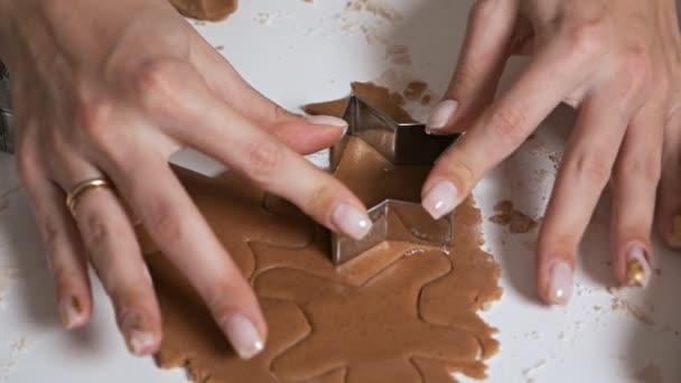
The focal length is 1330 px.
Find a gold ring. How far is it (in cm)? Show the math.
Location: (82, 189)
Edges: (66, 204), (104, 178)
Apparent span = √((104 - 66)² + (204 - 178)²) = 46 px
Physical span ≈ 1.8 cm
Distance from the camera = focal length × physical span / apparent span = 1330 × 1.8 / 46 = 52.0 cm
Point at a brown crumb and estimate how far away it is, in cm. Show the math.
Location: (512, 218)
Edges: (494, 208), (533, 227)
Apparent span = √((533 - 494)² + (227 - 208)²) = 43 px
Physical span ≈ 1.9 cm
Distance from the camera = focal length × physical span / apparent span = 1330 × 1.9 / 43 = 58.8 cm
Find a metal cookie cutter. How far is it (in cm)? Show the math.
Location: (398, 153)
Edges: (384, 113), (398, 239)
Apparent span = √((398 - 384)² + (239 - 113)²) = 127 px
Physical span ≈ 5.5 cm
Distance from the camera = focal length × physical span / apparent span = 1330 × 5.5 / 127 = 57.6 cm
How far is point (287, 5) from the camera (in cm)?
68.7
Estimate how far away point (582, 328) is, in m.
0.527
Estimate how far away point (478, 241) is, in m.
0.557
